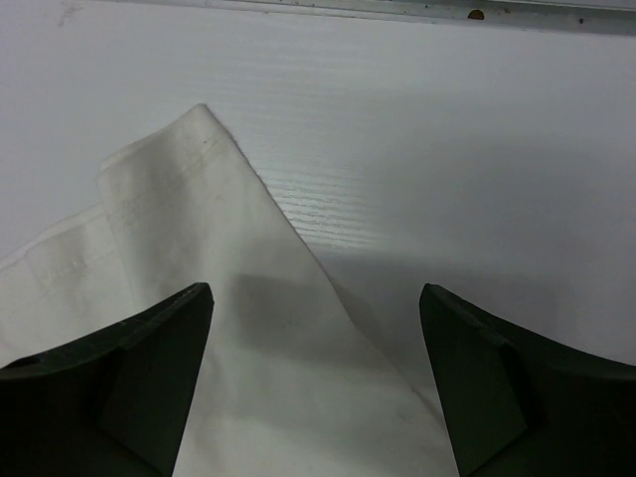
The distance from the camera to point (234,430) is 170 mm.
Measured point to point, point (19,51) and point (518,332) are 235 mm apart.
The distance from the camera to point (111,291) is 176 mm.
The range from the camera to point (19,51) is 182 mm.
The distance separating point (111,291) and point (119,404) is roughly 108 mm.
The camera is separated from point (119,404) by 81 mm.
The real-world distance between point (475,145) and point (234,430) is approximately 156 mm.
